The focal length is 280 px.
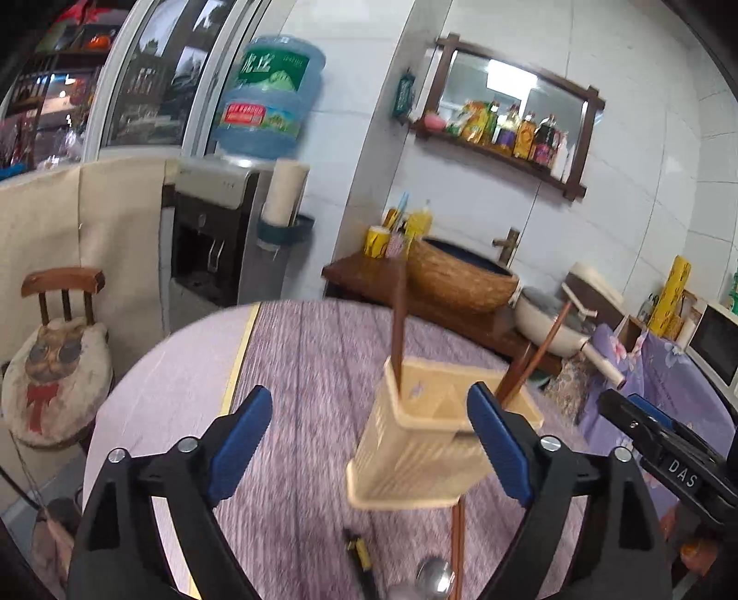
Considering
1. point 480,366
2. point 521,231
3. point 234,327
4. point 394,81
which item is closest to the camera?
point 234,327

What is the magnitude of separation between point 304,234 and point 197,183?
14.06 inches

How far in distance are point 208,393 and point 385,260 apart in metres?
0.864

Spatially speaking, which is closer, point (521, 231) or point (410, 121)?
point (410, 121)

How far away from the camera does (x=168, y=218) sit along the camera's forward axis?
0.697m

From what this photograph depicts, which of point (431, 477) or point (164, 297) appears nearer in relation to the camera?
point (431, 477)

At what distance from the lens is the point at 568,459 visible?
0.192ft

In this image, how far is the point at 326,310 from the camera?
0.587m

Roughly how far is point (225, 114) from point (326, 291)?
0.655 m

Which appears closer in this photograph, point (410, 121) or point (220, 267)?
point (220, 267)

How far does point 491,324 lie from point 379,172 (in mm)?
652

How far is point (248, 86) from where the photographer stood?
523 mm

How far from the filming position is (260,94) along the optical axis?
54.0 centimetres

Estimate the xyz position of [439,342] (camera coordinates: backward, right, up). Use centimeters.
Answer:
(-61.0, 15.4, -7.2)

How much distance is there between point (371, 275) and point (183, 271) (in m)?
0.631

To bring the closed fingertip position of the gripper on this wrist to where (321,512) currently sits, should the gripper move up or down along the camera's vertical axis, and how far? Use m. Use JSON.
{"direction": "down", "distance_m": 0.164}

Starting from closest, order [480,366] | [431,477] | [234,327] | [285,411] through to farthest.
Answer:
1. [431,477]
2. [285,411]
3. [234,327]
4. [480,366]

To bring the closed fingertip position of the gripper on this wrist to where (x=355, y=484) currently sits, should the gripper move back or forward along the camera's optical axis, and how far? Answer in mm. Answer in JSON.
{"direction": "forward", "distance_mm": 117}

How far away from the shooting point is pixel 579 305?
27.52 inches

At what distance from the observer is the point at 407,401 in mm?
250

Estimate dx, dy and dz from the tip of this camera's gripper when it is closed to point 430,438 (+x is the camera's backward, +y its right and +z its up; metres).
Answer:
(-0.052, 0.043, -0.056)

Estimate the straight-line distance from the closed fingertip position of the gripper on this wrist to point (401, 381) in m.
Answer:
0.116

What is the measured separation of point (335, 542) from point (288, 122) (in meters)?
0.876

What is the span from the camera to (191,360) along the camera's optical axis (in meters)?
0.340

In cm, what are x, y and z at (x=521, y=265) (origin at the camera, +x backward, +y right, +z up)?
(-105.4, 63.4, 18.5)

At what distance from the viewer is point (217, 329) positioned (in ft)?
1.371

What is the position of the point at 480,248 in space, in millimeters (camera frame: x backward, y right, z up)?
(-1092, 460, 254)
